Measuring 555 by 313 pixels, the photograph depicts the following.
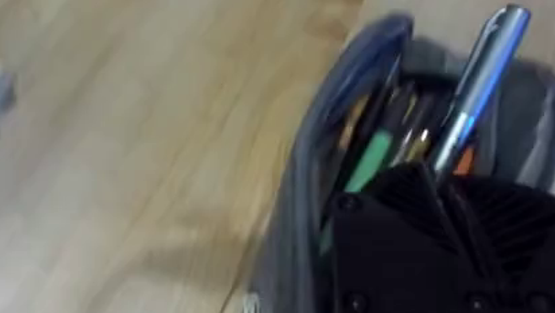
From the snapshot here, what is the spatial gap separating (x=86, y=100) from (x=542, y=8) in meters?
0.309

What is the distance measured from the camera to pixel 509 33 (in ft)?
0.601

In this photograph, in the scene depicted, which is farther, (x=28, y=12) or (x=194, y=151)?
(x=28, y=12)

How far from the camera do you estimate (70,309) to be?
0.268 meters

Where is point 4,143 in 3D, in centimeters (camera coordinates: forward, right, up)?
(30.4, -15.9, 0.8)

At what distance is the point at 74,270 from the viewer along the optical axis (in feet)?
0.903

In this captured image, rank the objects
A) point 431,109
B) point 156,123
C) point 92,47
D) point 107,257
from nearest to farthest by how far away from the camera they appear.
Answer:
point 431,109
point 107,257
point 156,123
point 92,47

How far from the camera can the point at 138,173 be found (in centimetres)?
29.3

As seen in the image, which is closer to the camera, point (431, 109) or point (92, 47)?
point (431, 109)

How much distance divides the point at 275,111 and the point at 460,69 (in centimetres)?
11.3

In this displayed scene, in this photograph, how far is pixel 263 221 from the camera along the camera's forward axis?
0.915 ft

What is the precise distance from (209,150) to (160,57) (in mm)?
74

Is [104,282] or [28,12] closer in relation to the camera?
[104,282]

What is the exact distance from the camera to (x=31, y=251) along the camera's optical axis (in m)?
0.280

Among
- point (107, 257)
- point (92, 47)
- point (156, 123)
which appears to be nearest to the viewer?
point (107, 257)

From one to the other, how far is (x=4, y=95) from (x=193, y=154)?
0.398 ft

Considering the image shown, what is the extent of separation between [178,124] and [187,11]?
0.277 ft

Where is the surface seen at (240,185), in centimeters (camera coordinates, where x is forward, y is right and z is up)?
(28.8, -2.1, -1.7)

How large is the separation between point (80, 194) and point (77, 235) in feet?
0.076

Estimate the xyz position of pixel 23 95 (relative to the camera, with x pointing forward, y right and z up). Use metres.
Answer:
(0.316, -0.154, 0.038)

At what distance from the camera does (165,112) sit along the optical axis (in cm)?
30.7

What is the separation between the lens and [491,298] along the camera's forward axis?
10.6cm

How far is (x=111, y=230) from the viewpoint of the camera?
11.10 inches
